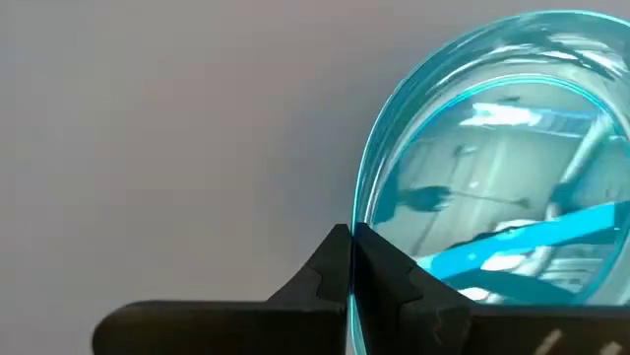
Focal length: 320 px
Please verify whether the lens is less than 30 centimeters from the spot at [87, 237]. yes
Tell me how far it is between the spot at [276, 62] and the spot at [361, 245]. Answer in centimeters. ~7 centimeters
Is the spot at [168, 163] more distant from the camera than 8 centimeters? yes
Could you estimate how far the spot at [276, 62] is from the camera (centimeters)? That's 11 centimeters.
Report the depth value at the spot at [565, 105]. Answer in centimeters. I'd estimate 12 centimeters.
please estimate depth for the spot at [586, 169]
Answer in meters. It's about 0.13 meters away.
